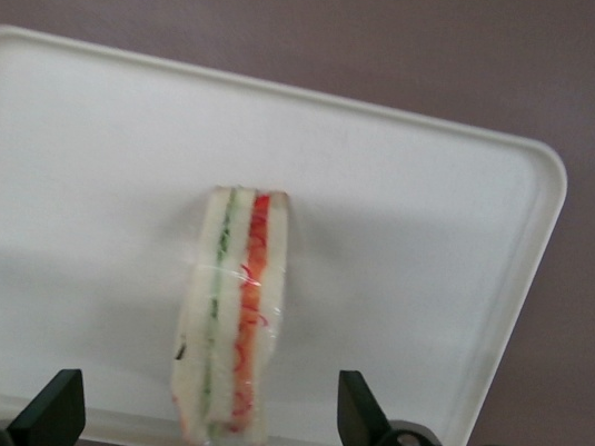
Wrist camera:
Along the gripper's pointing direction, would the sandwich at (x=234, y=311) lie beyond a 12 cm advance? Format: JSON
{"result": false}
by how far is the sandwich at (x=234, y=311) above or below the gripper axis in the wrist cam image
I need it in cm. Format: JSON Use signs: + is down.
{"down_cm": -0.5}
State the distance between the gripper fingertips and the tray at (x=56, y=188). I need it in cm. Format: JSON
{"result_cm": 17.6}
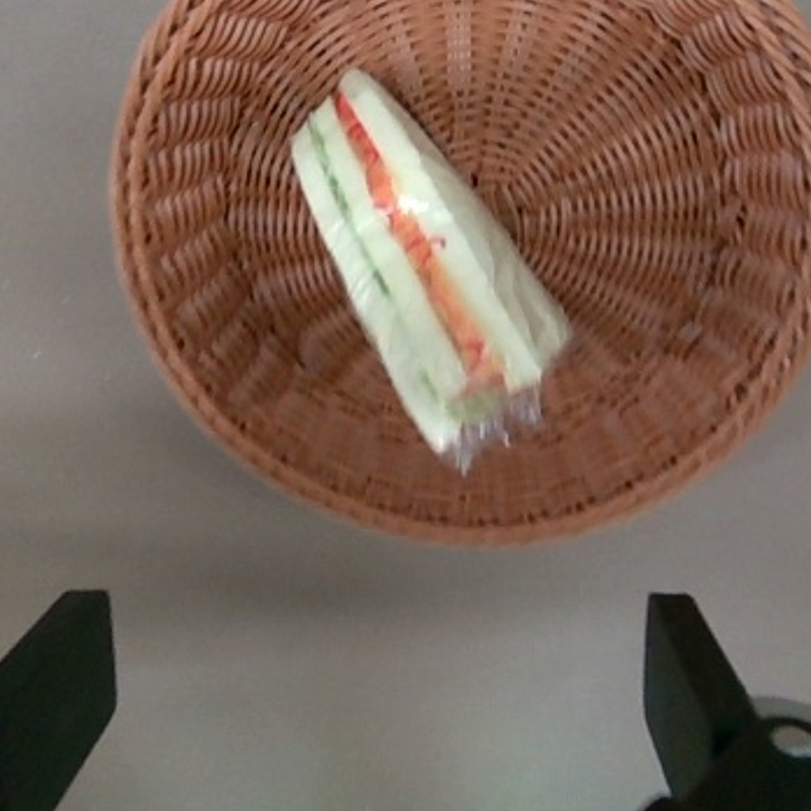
Along the gripper's pointing direction, would the sandwich at (x=425, y=269) lie beyond a 9 cm advance? Format: JSON
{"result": true}
by how far is the basket at (x=702, y=94) above or below the gripper axis in the wrist cam image
I need it in cm. Format: JSON Use signs: + is down.
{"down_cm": -10.7}
